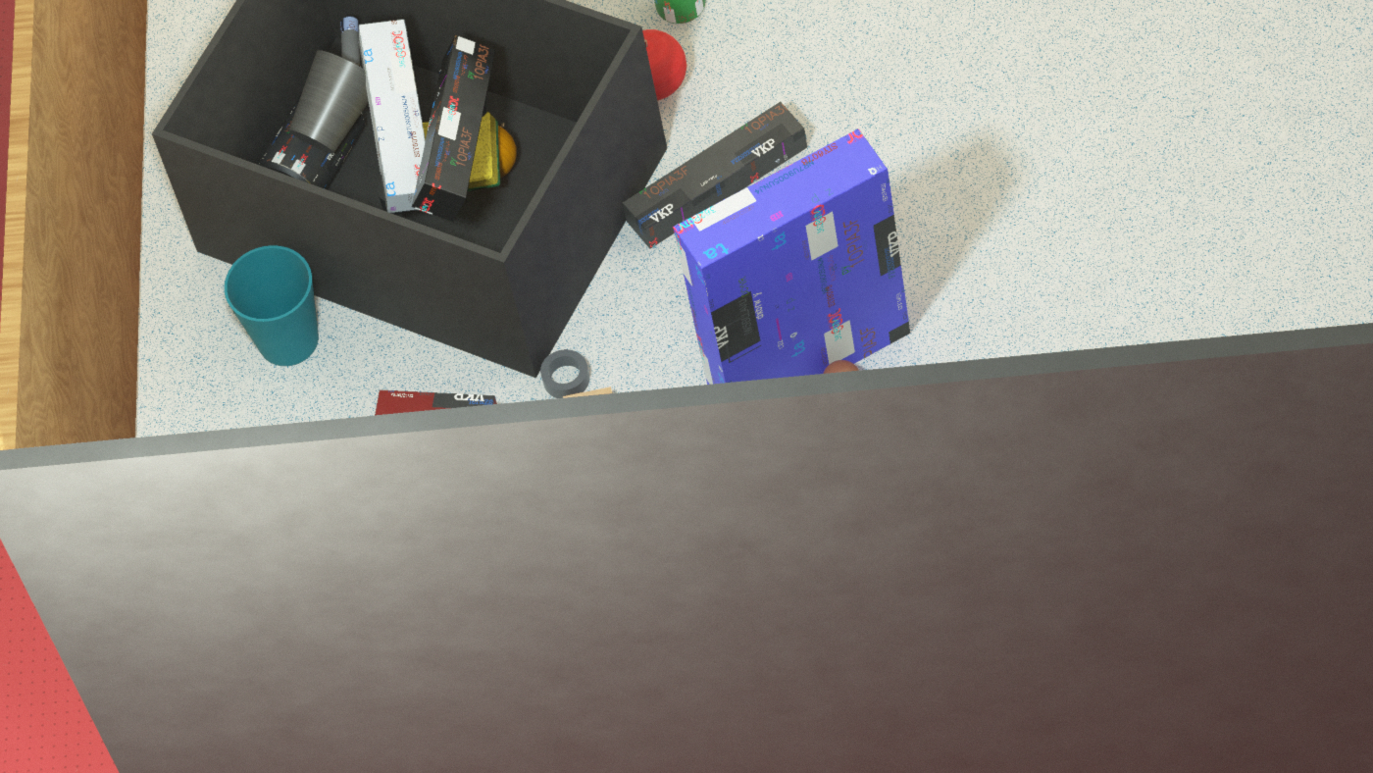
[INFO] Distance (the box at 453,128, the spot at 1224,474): 0.93 metres
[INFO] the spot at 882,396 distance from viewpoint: 3.85 metres
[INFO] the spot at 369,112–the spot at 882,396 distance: 1.07 metres
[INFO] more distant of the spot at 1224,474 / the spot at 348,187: the spot at 348,187
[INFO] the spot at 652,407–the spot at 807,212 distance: 0.48 metres
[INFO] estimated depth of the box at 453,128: 4.50 metres
